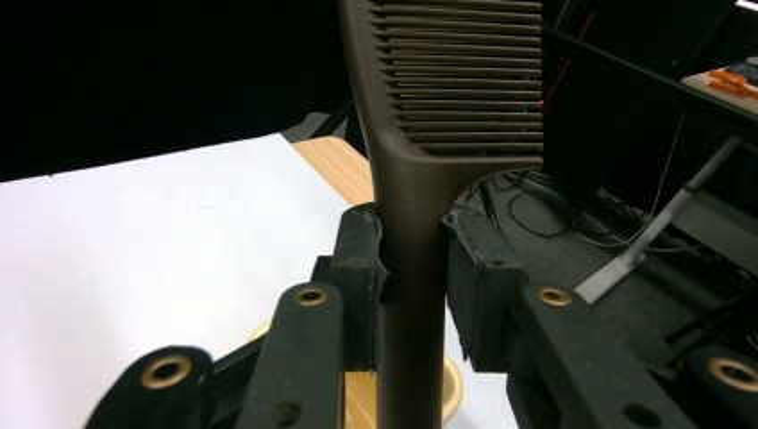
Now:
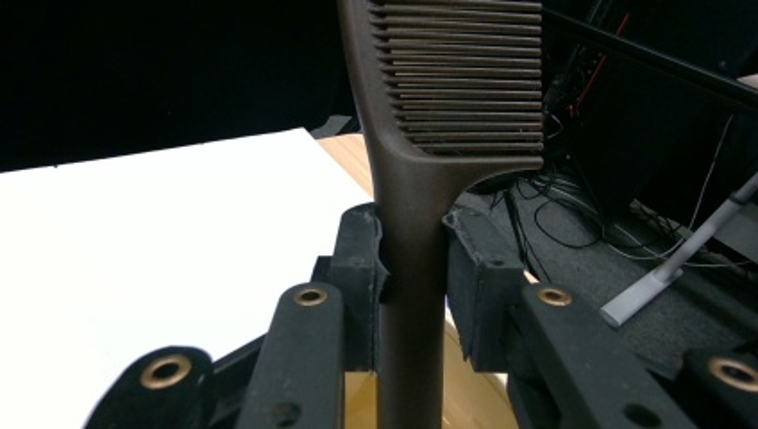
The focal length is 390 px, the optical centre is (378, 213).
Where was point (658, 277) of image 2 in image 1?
[623, 263]
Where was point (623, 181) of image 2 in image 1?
[589, 172]
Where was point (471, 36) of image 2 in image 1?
moved
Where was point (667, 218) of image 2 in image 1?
[632, 206]
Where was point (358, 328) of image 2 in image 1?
on the gripper
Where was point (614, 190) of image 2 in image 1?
[581, 181]
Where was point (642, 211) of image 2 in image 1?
[610, 200]
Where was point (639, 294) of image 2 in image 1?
[604, 278]
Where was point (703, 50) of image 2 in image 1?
[658, 49]
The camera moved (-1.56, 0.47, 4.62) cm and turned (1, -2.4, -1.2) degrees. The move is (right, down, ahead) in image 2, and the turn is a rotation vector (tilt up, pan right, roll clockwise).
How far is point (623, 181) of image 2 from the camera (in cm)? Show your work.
Match in image 1: (589, 172)
Lens distortion: small
Without the rotation = (589, 172) rotated by (-1, 2.4, 1.2) degrees = (611, 183)
Shift in x = 611 − 623 = -12 px
Pixels from centre = 611 − 378 = 233 px
Depth = (focal length × move right − pixels from centre × move ahead) ÷ shift = (390 × (-1.56) − 233 × 4.62) ÷ (-12) = (-608.4 − 1076.46) ÷ (-12) = -1684.86 ÷ (-12) = 140.4 cm
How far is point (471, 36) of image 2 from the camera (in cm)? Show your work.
Match in image 1: it moved, so can't triangulate
Depth by eye ≈ 9.2 cm
